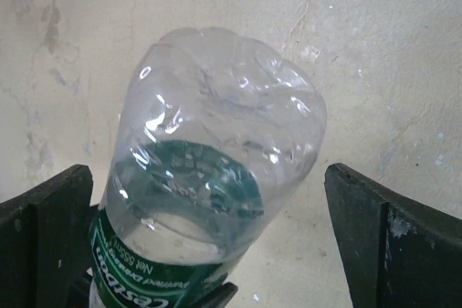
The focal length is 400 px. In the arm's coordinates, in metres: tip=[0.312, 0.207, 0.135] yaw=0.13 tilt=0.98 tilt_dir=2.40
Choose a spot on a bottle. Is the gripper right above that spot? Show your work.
Bottle: at (171, 183)
Spot straight below the gripper: (351, 124)
Offset right in the picture ≈ 0.002 m
Offset up in the picture ≈ 0.001 m
Picture right, in the arm's axes = (cos(yaw), sin(yaw)) = (cos(0.13), sin(0.13)) = (0.992, 0.130)
Picture up, in the arm's axes = (-sin(yaw), cos(yaw)) = (-0.130, 0.992)
Move = offset right * picture right + offset up * picture up = 0.002 * (0.992, 0.130) + 0.001 * (-0.130, 0.992) = (0.002, 0.001) m
Target = tip + move = (0.312, 0.207) + (0.002, 0.001) = (0.314, 0.208) m
Length of the move = sqrt(0.002^2 + 0.001^2) = 0.002 m
Lined up (within 0.02 m)? 0.002 < 0.02, so yes
